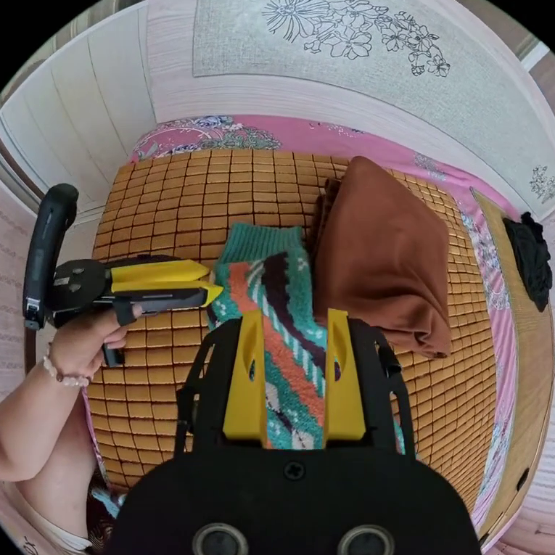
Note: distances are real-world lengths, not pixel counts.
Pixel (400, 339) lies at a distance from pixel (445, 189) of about 52.0 cm.
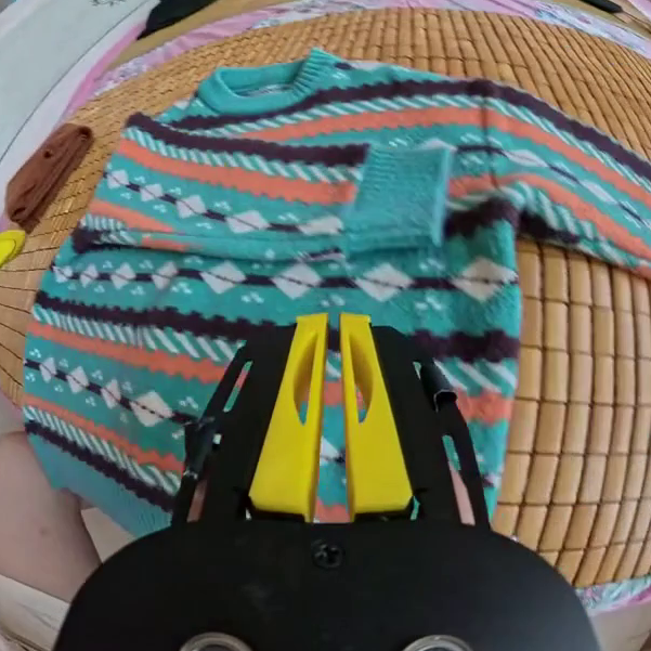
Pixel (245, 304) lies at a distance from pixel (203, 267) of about 6.5 cm.
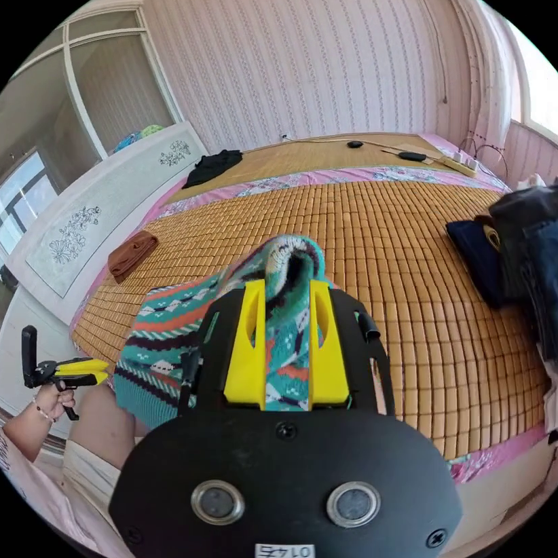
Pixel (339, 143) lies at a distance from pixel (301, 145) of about 29.3 cm.
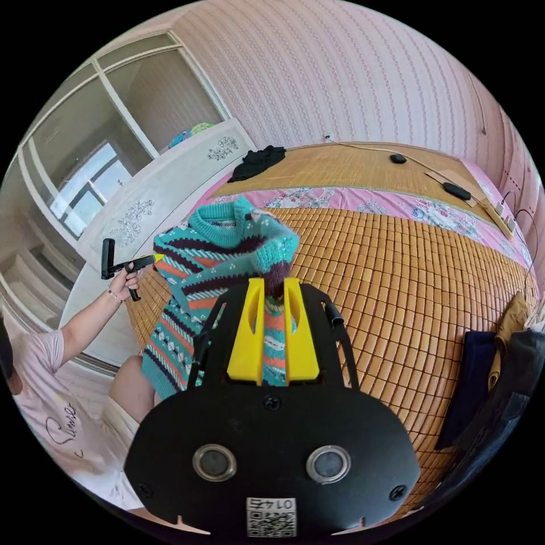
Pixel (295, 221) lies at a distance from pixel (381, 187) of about 41.4 cm.
